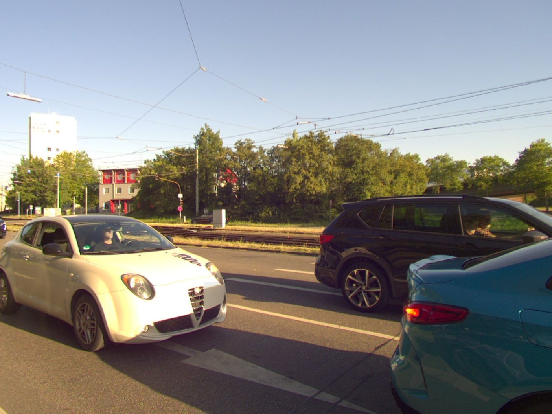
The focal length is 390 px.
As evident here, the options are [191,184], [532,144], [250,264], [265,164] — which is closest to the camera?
[250,264]

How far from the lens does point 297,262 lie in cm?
1159

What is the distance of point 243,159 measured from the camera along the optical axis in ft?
184

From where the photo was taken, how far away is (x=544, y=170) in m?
75.6

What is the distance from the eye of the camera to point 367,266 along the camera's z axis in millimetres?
5784

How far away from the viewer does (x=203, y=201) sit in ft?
203

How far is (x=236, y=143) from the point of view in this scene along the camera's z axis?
56986 mm

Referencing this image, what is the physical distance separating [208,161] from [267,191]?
15672 millimetres

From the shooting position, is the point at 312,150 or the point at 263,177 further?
the point at 263,177

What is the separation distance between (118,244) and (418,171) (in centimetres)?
6480

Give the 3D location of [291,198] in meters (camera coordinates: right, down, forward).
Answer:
(1.82, -1.01, 48.04)

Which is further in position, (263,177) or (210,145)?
(210,145)

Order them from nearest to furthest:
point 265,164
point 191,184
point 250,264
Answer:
1. point 250,264
2. point 265,164
3. point 191,184

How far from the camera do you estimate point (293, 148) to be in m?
48.6

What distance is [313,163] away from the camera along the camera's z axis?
4728 centimetres

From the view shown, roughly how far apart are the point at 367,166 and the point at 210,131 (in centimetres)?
2558

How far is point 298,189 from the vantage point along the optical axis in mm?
46723

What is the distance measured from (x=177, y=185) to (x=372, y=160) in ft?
105

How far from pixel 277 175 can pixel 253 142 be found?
240 inches

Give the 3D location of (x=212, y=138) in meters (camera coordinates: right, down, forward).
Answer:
(-9.91, -10.35, 60.84)

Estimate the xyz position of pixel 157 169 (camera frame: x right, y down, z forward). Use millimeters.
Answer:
(-21196, -6556, 68654)

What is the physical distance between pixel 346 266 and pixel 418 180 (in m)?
63.2

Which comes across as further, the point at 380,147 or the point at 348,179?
the point at 380,147
